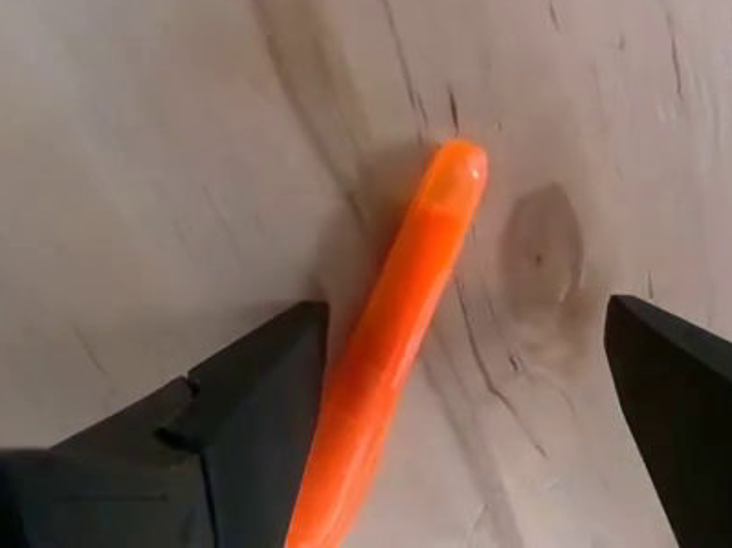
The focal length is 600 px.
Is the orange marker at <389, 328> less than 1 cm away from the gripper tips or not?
no

